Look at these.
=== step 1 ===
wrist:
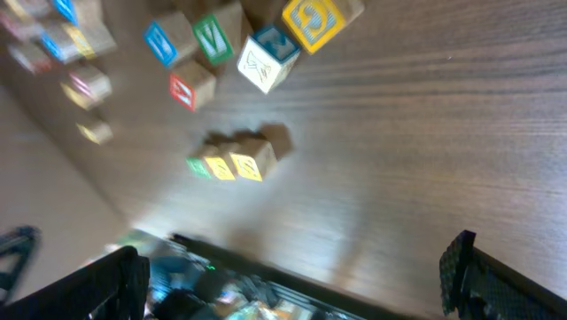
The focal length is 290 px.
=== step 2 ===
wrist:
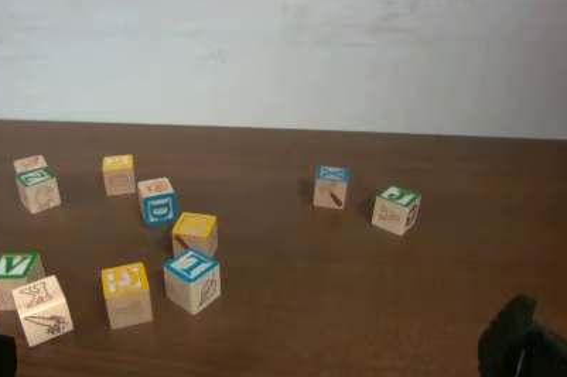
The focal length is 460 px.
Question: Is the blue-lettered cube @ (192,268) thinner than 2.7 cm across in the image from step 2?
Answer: No

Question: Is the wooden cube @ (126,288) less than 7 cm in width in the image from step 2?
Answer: Yes

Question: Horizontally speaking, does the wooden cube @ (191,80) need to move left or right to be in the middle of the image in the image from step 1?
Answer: Right

